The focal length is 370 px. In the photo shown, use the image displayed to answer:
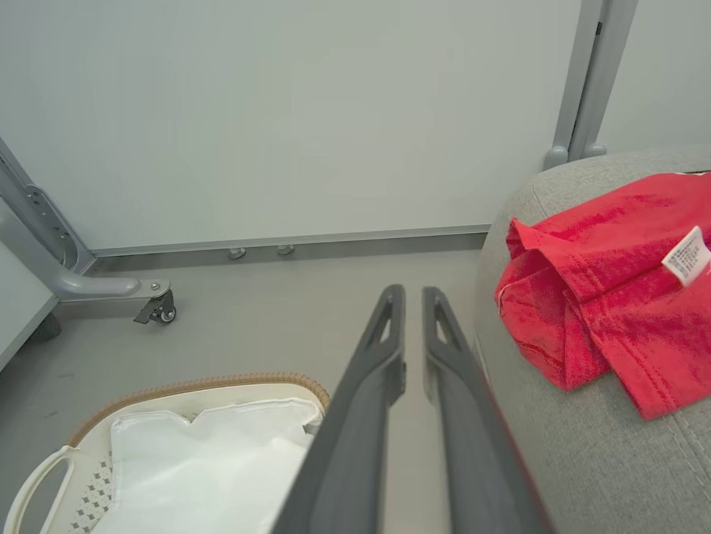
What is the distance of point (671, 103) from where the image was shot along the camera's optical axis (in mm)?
535

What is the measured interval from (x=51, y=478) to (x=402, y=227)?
0.673 meters

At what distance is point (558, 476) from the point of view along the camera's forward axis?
0.779 feet

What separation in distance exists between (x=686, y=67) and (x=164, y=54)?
0.805 m

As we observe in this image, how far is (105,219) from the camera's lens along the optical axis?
775 millimetres

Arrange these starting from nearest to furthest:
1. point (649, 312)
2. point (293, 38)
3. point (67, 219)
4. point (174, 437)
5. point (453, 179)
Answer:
point (649, 312) → point (174, 437) → point (293, 38) → point (453, 179) → point (67, 219)

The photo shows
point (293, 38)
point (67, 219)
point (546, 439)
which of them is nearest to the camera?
point (546, 439)

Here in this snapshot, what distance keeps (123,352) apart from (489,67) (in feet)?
2.627

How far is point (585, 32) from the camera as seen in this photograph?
489 millimetres

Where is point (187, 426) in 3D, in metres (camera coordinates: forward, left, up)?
(0.461, 0.202, -0.192)

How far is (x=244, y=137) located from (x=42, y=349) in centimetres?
56.7

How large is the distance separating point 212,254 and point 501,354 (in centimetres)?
73.1

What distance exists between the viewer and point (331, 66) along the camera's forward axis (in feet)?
1.817

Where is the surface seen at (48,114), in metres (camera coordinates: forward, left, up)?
(0.637, 0.505, 0.251)

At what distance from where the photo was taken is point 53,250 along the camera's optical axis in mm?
776

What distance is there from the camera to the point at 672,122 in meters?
0.555

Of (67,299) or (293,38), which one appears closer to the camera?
(293,38)

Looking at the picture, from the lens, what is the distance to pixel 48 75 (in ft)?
1.947

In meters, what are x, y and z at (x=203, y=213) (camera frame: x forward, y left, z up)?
(0.753, 0.296, 0.104)

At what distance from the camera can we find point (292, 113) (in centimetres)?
60.7

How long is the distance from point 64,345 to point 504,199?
0.894 metres

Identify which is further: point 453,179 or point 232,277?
point 232,277
